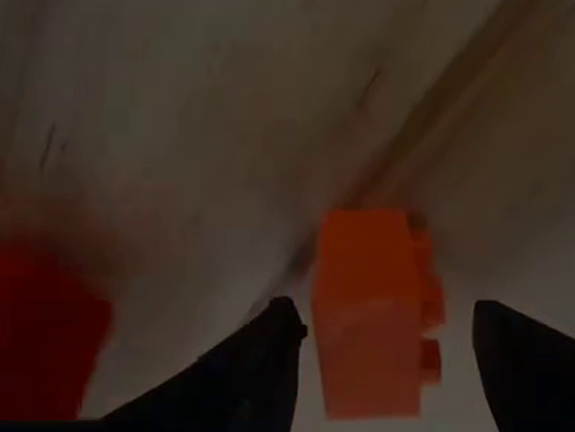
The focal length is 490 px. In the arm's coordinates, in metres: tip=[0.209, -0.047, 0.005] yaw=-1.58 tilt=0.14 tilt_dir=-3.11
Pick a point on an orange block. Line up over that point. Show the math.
Orange block: at (377, 292)
Where the gripper would land: (392, 323)
Offset right in the image ≈ -0.004 m
Offset up in the image ≈ 0.018 m
Image right, in the arm's axes = (cos(yaw), sin(yaw)) = (cos(-1.58), sin(-1.58)) = (-0.009, -1.000)
Image up, in the arm's axes = (-sin(yaw), cos(yaw)) = (1.000, -0.009)
Move = offset right · image right + offset up · image up = -0.004 · (-0.009, -1.000) + 0.018 · (1.000, -0.009) = (0.018, 0.004) m
Goal = tip + move = (0.209, -0.047) + (0.018, 0.004) = (0.227, -0.043) m
Length of the move = √(0.018² + 0.004²) = 0.018 m
Lined up before the move (within 0.02 m)? 0.018 < 0.02, so yes
